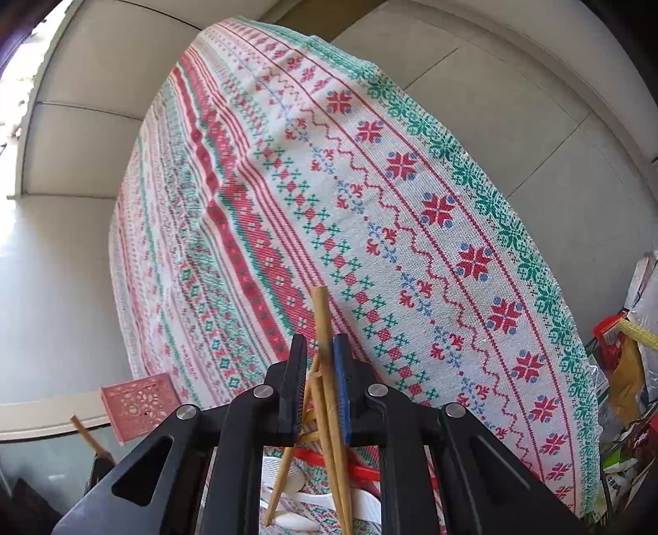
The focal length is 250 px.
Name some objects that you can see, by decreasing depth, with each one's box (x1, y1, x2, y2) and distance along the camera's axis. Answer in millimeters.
- pink patterned box: [101, 373, 181, 444]; 208 mm
- patterned tablecloth: [110, 19, 598, 514]; 156 mm
- red plastic utensil: [294, 447, 438, 489]; 152 mm

